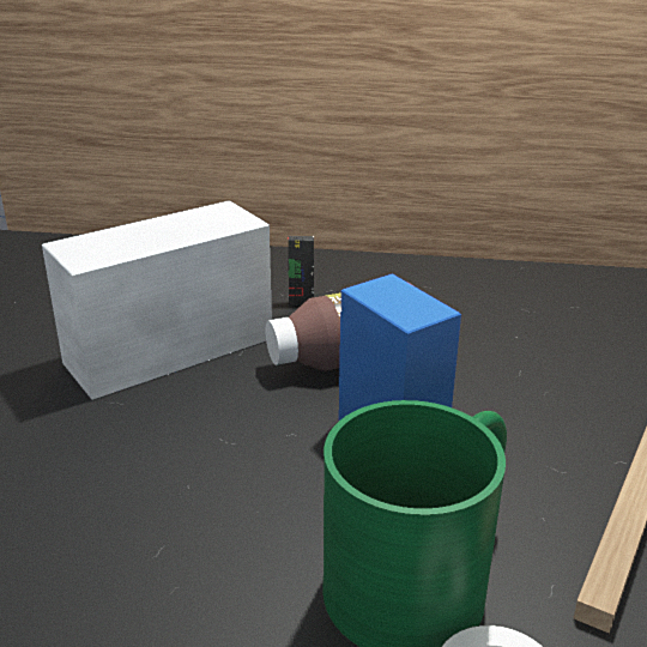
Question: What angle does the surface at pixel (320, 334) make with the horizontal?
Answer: 64 degrees

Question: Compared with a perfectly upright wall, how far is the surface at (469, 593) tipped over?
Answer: 0 degrees

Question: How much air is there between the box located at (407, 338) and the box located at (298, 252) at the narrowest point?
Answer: 0.139 meters

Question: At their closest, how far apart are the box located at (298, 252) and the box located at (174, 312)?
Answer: 0.038 meters

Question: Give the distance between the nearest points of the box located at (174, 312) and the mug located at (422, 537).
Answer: 0.199 meters

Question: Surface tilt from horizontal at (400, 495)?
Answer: 90 degrees

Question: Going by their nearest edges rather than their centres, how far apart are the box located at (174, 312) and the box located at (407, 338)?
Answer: 0.109 meters

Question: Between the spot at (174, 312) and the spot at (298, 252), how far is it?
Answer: 0.123 meters

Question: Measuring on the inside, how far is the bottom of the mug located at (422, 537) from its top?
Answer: 0.082 meters

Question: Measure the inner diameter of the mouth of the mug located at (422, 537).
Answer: 0.071 meters

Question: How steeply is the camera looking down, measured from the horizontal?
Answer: 29 degrees

